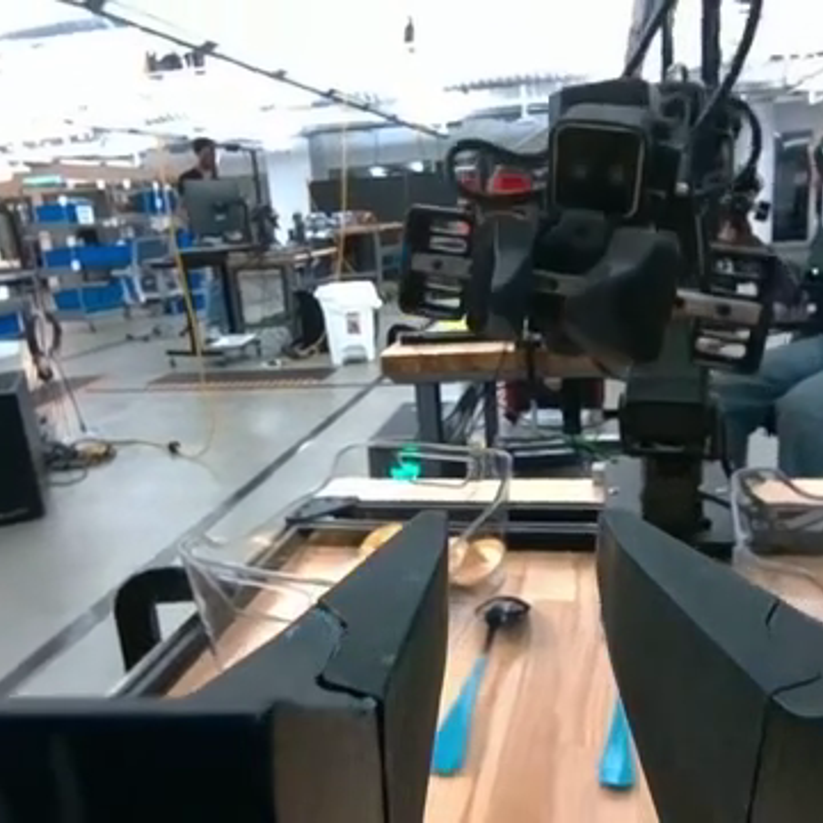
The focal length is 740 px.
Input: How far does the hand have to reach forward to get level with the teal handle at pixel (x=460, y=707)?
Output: 29cm.
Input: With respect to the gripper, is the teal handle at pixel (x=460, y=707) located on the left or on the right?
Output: Left.
